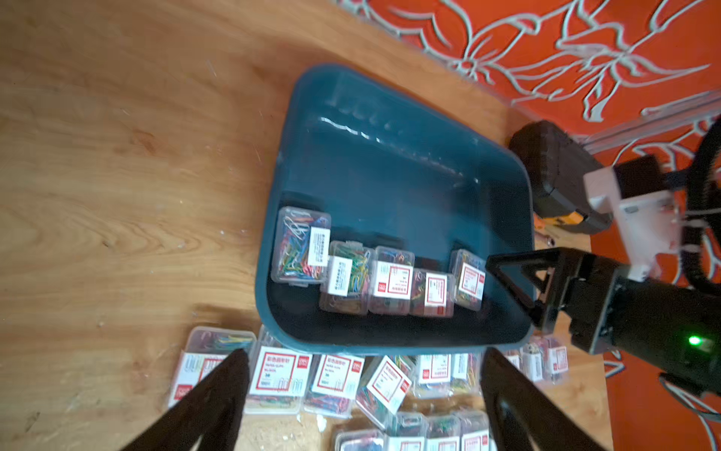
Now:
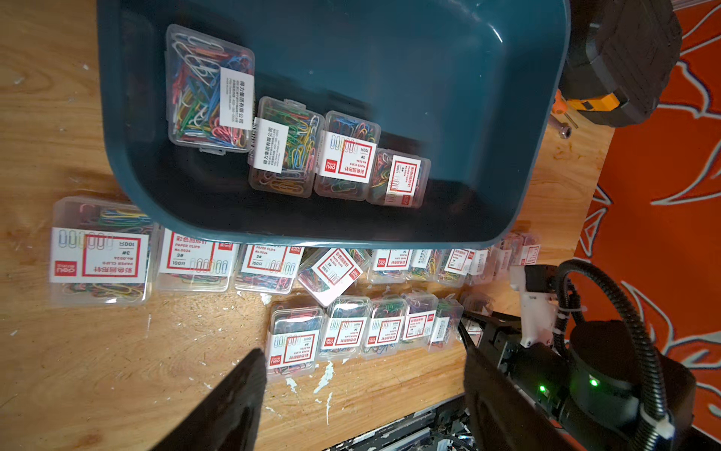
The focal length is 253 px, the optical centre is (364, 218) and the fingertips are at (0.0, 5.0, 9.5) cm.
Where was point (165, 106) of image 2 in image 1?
[272, 257]
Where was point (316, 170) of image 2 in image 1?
[370, 291]
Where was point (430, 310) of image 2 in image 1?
[483, 430]
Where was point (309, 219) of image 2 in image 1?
[366, 333]
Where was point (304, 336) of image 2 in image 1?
out of view
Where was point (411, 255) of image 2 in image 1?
[451, 364]
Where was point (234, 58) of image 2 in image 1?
[318, 220]
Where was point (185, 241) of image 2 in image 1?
[273, 361]
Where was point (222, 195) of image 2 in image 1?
[300, 317]
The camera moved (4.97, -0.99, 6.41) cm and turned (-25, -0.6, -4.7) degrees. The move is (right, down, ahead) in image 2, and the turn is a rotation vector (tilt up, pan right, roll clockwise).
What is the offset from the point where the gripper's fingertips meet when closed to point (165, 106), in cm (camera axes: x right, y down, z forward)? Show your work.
Match in image 1: (272, 257)
Lens distortion: small
Corrected for the turn = (272, 257) rotated by (25, 0.6, 4.7) degrees = (273, 136)
Shift in x = 273 − 165 = 108 px
Pixels from centre = 273 − 364 = -91 px
Depth = (focal length × move right − pixels from centre × move ahead) / shift = (253 × 4.97 − (-91) × 6.41) / 108 = (1257.41 − (-583.31)) / 108 = 1840.72 / 108 = 17.0 cm
Right of the camera ≈ -13.5 cm
Down from the camera ≈ -7.0 cm
From the fingertips = (right, down, depth) − fingertips = (-13.5, -7.0, 17.0) − (0.0, 5.0, 9.5) = (-13.5, -12.0, 7.5) cm
Between the fingers? no
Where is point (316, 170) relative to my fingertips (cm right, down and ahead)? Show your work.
Match in image 1: (370, 291)
Lens distortion: small
Corrected for the turn = (370, 291) rotated by (25, 0.6, 4.7) degrees = (371, 179)
Shift in x = 371 − 316 = 55 px
Pixels from centre = 371 − 364 = 7 px
Depth = (focal length × move right − pixels from centre × move ahead) / shift = (253 × 4.97 − 7 × 6.41) / 55 = (1257.41 − 44.87) / 55 = 1212.54 / 55 = 22.0 cm
Right of the camera ≈ -4.2 cm
Down from the camera ≈ -4.0 cm
From the fingertips = (right, down, depth) − fingertips = (-4.2, -4.0, 22.0) − (0.0, 5.0, 9.5) = (-4.2, -9.0, 12.5) cm
Between the fingers? no
